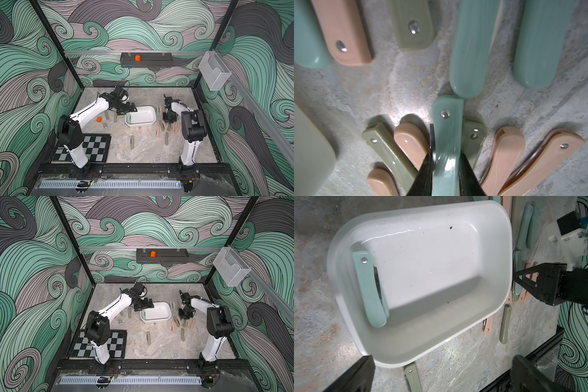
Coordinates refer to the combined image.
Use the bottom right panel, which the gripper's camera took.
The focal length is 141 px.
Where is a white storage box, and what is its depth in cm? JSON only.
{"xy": [492, 276], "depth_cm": 26.4}
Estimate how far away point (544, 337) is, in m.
0.513
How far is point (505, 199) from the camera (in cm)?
28.2
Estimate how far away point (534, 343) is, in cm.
48.3
